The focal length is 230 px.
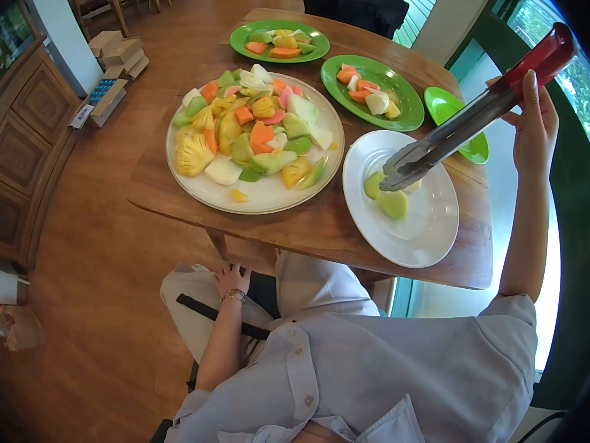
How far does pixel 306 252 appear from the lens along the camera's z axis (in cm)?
28.9

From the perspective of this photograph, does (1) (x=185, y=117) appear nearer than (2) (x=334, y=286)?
Yes

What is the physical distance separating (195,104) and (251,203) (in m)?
0.178

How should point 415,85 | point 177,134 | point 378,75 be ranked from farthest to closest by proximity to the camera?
point 415,85, point 378,75, point 177,134

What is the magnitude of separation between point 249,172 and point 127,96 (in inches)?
74.24

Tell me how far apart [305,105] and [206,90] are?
166 millimetres

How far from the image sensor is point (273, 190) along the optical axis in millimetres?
289

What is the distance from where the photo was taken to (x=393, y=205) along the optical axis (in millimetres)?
300

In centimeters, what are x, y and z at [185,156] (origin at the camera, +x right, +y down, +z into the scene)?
(-14.1, -8.4, 26.0)

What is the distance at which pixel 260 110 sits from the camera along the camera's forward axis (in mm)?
275

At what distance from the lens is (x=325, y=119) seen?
332 mm

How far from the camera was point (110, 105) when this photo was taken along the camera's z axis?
1011 mm

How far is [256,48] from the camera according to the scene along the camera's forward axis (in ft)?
1.198

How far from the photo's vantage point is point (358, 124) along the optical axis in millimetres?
361

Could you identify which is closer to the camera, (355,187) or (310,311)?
(355,187)

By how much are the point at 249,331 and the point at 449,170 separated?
1.711 feet

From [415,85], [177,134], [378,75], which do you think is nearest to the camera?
[177,134]

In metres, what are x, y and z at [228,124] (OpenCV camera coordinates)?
(-0.090, -0.133, 0.281)

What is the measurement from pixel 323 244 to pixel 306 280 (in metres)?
0.229

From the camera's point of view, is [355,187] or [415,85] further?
[415,85]

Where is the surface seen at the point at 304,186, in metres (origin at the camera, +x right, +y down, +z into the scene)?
(0.012, -0.045, 0.293)

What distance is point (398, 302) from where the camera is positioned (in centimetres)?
80.2

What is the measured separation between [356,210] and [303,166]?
9.1cm
